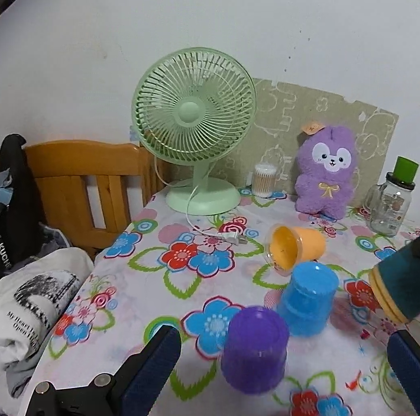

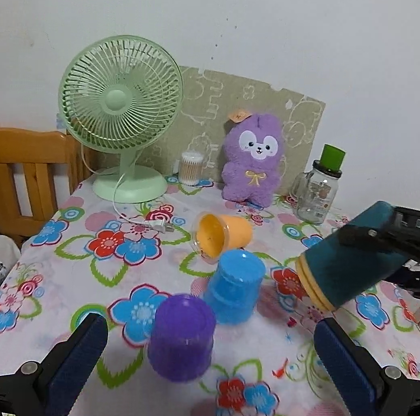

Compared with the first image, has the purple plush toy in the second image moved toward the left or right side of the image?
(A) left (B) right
(A) left
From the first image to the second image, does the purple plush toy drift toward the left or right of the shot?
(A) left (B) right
(A) left
